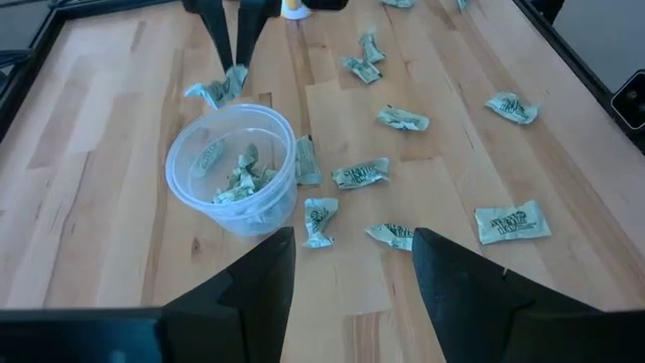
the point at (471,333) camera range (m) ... 0.07
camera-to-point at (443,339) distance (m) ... 0.08
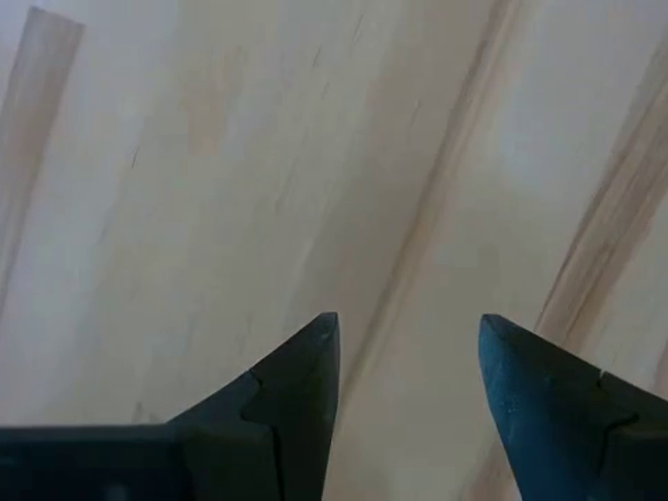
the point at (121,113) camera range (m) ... 0.18
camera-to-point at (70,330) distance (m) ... 0.19
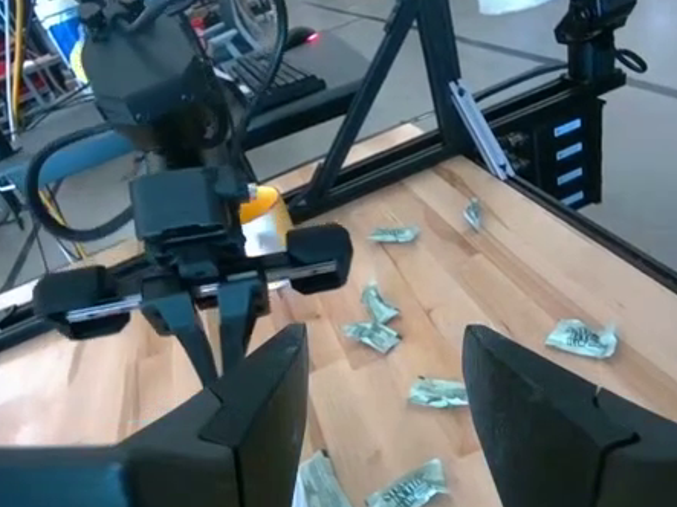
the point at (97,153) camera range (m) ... 0.86
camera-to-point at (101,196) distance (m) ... 3.17
